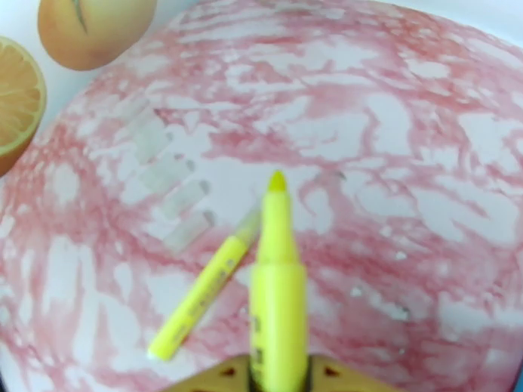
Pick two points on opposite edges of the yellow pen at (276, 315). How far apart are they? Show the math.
Actual size: about 1.5 cm
Edges: (251, 315), (306, 315)
Apparent size = 306 - 251 = 55 px
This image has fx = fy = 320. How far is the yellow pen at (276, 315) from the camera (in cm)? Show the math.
Depth = focal length * actual size / apparent size = 320 * 1.5 / 55 = 8.7 cm
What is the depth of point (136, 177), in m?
0.27
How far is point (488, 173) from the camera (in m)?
0.20
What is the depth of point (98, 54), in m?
0.45
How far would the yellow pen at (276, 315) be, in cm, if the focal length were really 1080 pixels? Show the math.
Depth = focal length * actual size / apparent size = 1080 * 1.5 / 55 = 29.5 cm
